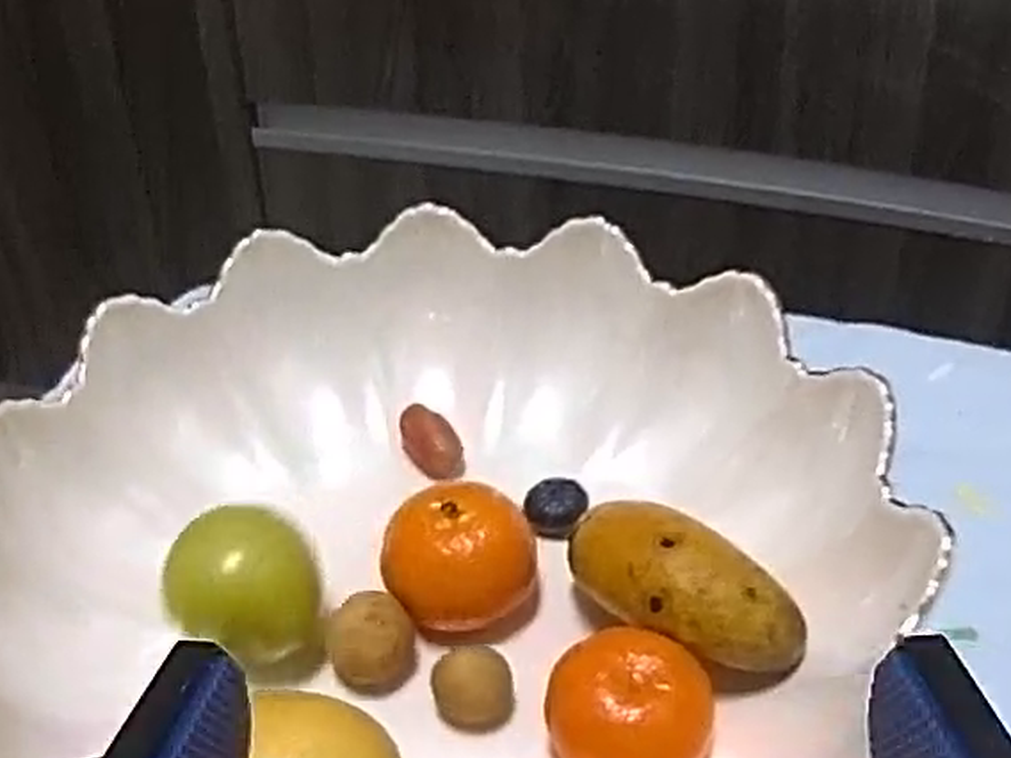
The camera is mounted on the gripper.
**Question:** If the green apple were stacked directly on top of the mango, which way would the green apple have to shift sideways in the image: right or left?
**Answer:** right

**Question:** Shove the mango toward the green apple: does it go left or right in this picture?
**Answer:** left

